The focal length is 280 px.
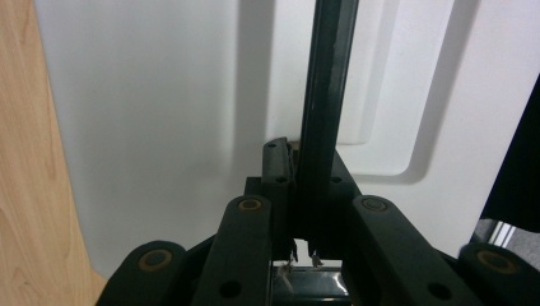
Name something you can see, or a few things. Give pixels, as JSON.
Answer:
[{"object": "white lid", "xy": [158, 115]}, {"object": "handle bar", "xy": [325, 96]}]

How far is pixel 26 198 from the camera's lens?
262 mm

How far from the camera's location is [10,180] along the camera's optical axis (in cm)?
25.4

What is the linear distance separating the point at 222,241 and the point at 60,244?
0.312 m

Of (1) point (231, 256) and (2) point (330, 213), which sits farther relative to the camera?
(2) point (330, 213)

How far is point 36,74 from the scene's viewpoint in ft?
0.732

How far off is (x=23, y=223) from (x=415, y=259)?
352mm

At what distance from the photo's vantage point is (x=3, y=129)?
0.776 ft

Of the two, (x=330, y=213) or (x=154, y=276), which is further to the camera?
(x=330, y=213)

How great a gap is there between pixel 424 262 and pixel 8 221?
14.23 inches

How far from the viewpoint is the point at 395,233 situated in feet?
0.208

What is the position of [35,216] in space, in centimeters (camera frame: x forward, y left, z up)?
(27.0, 23.1, -6.2)

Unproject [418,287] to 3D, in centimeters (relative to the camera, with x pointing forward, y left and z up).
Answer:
(4.9, -2.7, -2.4)

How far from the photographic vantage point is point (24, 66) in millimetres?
221

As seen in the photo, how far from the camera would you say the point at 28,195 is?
0.261m

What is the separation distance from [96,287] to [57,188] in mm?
126

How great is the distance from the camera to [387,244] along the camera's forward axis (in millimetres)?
60

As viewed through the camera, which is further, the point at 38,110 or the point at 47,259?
the point at 47,259
